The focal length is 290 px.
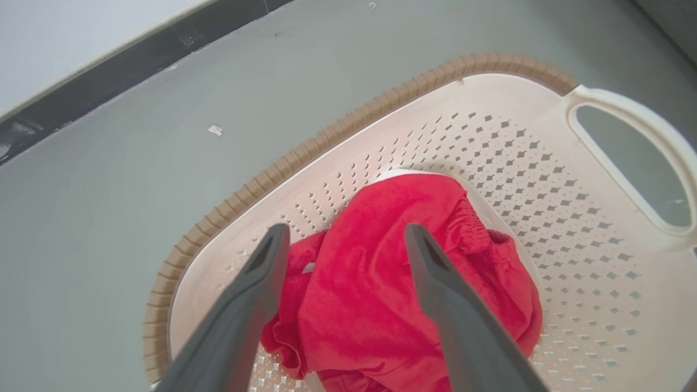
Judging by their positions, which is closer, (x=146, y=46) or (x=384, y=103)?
(x=384, y=103)

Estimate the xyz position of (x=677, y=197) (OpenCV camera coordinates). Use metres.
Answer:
(0.397, 0.002, 0.326)

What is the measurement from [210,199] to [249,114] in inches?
4.21

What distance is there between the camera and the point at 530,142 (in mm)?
196

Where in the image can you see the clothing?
[384,294]

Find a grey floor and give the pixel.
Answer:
(104, 211)

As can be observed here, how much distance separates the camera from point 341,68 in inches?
14.06

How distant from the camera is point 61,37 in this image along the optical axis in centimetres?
27.2

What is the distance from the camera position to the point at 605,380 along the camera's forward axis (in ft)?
0.55

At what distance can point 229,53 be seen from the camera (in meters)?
0.36

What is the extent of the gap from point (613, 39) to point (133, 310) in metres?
0.67

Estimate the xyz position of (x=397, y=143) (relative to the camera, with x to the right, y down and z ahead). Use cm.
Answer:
(3.7, -4.0, 22.0)

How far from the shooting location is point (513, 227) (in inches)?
10.05

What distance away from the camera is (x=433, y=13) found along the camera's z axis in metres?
0.38

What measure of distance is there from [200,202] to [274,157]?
9.2 centimetres

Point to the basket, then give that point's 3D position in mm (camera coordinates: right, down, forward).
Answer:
[575, 264], at (171, 52, 213)

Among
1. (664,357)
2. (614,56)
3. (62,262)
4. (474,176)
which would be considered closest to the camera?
(664,357)

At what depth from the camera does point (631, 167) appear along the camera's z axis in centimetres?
33.4

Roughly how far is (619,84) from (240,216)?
48.4 cm
